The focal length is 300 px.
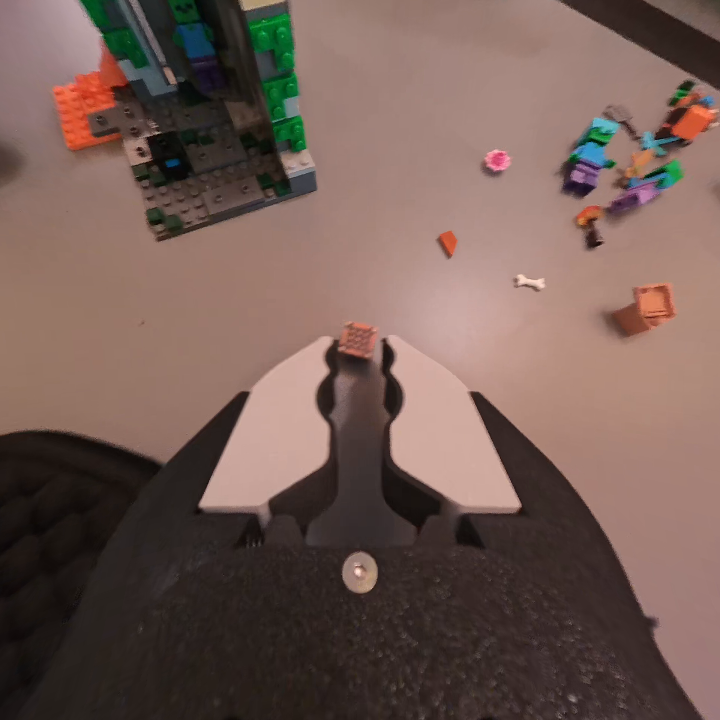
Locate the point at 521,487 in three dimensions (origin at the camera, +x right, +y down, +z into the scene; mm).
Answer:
(36, 28, 67)

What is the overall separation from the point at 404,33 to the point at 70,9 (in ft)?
0.778

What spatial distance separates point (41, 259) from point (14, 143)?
3.41 inches

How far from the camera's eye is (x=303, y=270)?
0.170 meters

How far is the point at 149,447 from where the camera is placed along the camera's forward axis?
0.144m

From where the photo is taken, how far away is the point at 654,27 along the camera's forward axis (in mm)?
228

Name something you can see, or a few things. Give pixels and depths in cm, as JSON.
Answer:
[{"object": "small brown block", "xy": [357, 342], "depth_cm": 14.7}, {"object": "white bone", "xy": [529, 281], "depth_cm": 17.0}, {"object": "brown crate", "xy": [647, 308], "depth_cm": 15.4}, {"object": "pink flower", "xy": [497, 159], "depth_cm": 19.1}, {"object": "brown slope tile", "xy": [448, 243], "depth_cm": 17.3}]

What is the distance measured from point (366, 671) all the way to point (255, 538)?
0.032 m

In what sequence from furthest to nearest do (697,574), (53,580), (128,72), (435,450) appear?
(128,72) → (697,574) → (53,580) → (435,450)

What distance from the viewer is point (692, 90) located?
21.0cm

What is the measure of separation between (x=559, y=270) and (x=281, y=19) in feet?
0.580

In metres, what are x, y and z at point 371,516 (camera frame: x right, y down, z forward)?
(0.005, 0.073, 0.141)

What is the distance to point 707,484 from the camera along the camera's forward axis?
149mm

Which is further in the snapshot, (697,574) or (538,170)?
(538,170)

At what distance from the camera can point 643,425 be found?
6.12 inches

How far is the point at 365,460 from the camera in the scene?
14.7 cm

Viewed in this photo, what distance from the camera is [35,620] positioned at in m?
0.110

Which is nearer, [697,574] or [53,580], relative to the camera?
[53,580]
